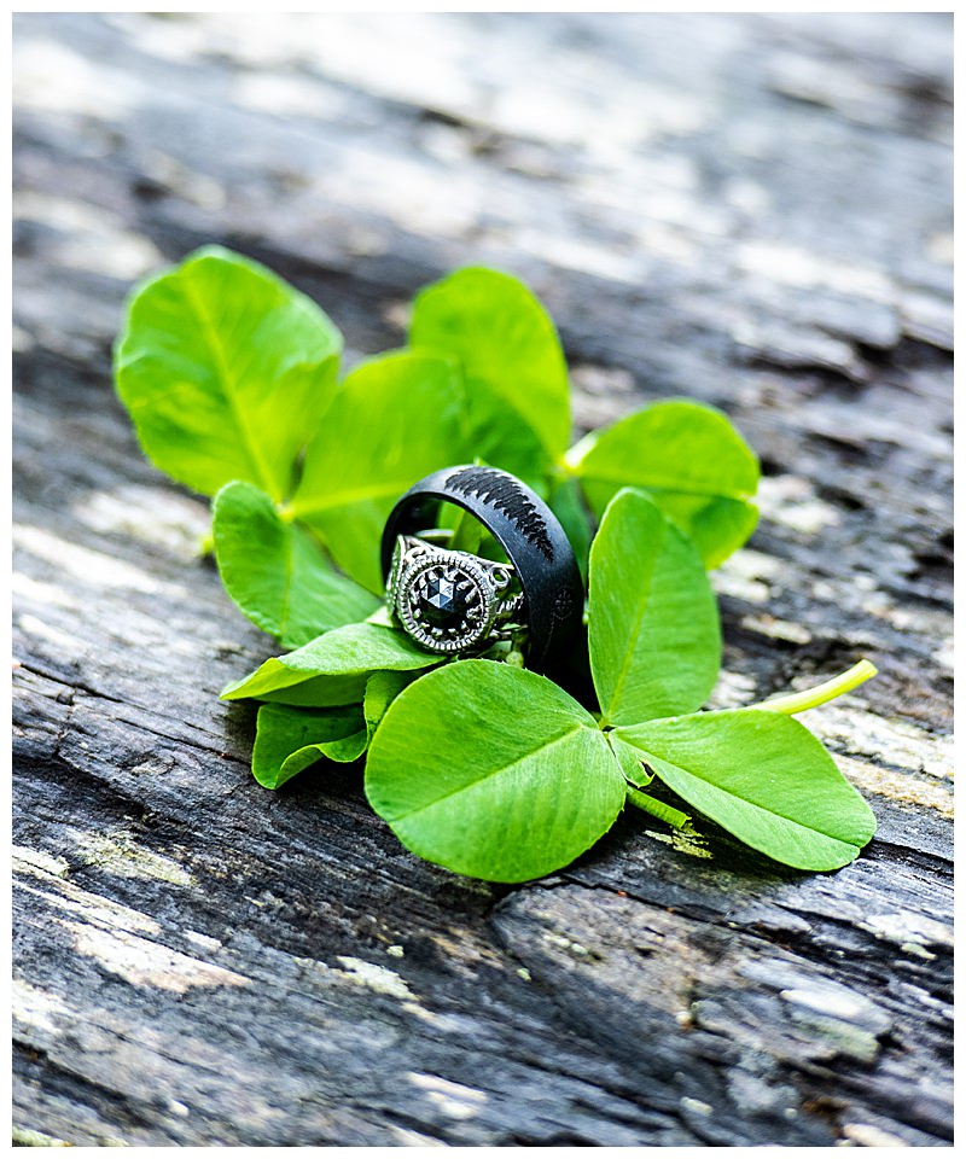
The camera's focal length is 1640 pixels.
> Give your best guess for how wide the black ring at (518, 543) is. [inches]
0.9
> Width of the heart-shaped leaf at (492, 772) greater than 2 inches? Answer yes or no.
No.
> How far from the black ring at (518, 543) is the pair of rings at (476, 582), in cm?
0.6
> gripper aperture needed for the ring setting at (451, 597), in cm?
1.1
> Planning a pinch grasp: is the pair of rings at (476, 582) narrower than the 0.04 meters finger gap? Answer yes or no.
Yes.
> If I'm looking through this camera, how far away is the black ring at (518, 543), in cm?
16.6
